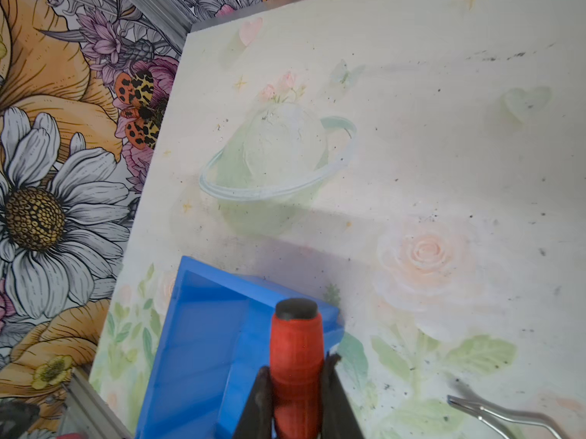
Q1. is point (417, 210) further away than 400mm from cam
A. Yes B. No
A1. B

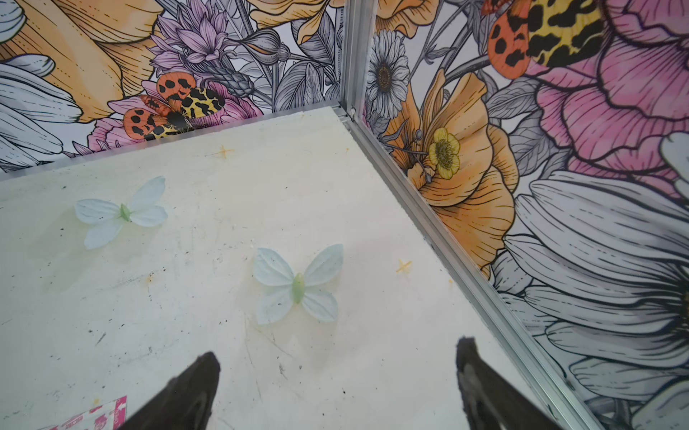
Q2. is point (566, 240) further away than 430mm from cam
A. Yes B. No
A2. B

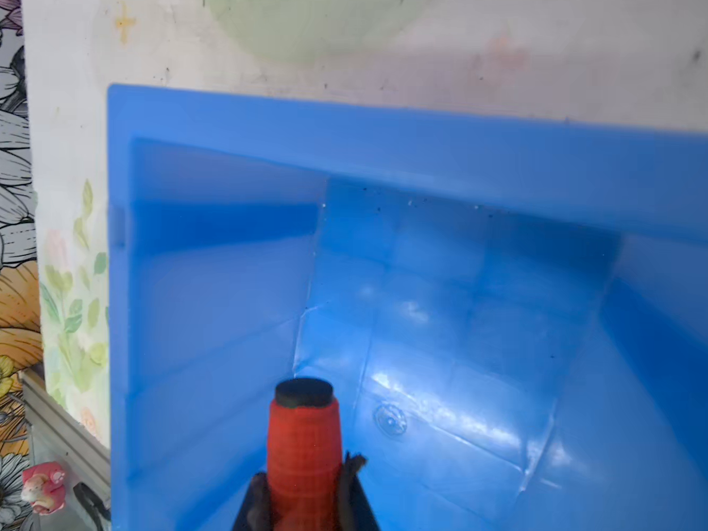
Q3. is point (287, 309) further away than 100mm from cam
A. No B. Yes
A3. B

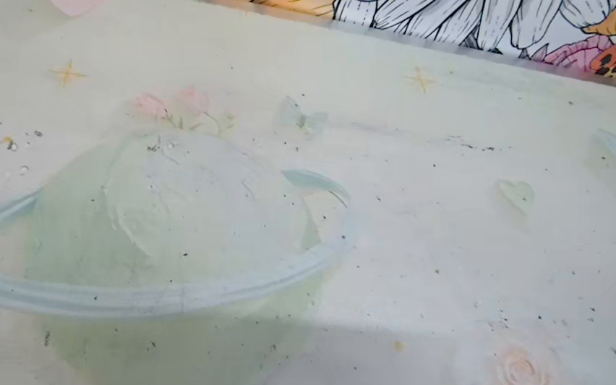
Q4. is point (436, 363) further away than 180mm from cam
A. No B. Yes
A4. B

